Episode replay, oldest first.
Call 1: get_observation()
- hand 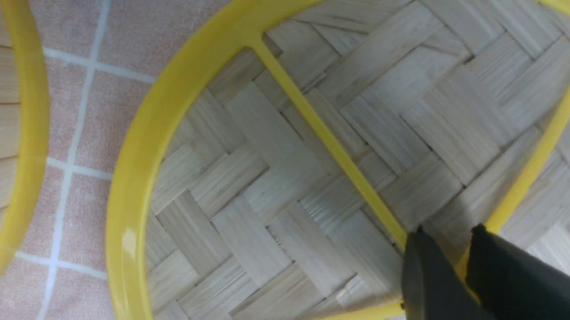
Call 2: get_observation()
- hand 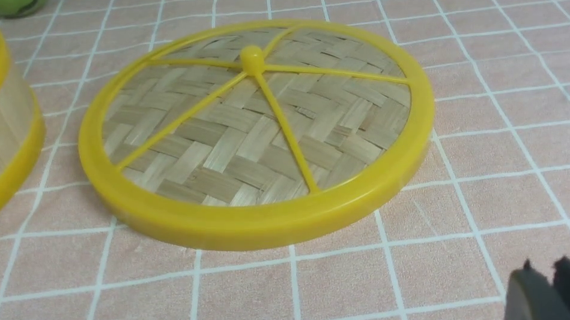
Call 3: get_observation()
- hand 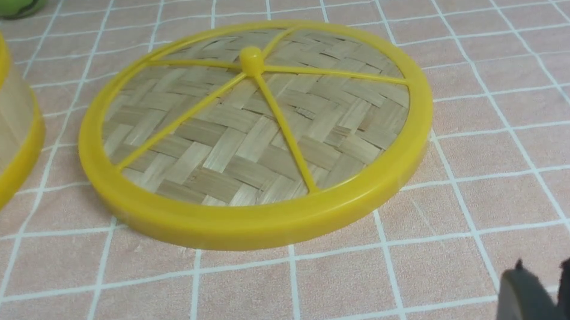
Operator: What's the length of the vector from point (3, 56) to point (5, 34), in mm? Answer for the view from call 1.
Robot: 8 mm
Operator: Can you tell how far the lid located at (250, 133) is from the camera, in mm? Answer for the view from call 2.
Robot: 331 mm
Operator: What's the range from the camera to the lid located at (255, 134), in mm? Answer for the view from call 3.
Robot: 330 mm
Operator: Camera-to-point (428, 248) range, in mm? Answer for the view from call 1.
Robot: 109 mm
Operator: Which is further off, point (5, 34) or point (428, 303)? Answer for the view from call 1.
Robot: point (5, 34)
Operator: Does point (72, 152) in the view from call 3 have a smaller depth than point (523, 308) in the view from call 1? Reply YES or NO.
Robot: NO
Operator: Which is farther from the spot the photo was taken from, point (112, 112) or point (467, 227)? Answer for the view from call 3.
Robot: point (112, 112)
